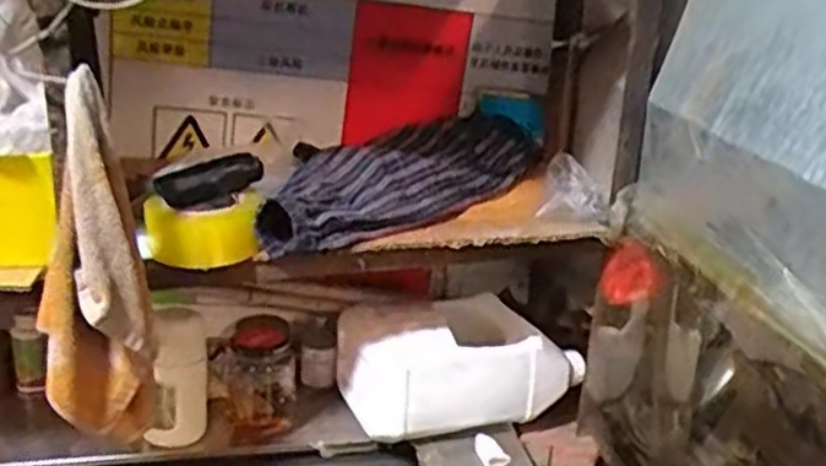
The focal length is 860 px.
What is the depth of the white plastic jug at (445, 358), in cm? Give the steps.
Edges: (337, 377), (583, 357)
Actual span ≈ 31.9 cm
Span in the image = √((583 - 337)² + (377 - 357)²) = 247 px
Distance = focal length × actual span / span in the image = 860 × 31.9 / 247 = 111.1 cm
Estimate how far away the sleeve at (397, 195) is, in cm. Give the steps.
Edges: (255, 222), (540, 146)
Actual span ≈ 34.6 cm
Span in the image = √((540 - 255)² + (222 - 146)²) = 295 px
Distance = focal length × actual span / span in the image = 860 × 34.6 / 295 = 100.9 cm
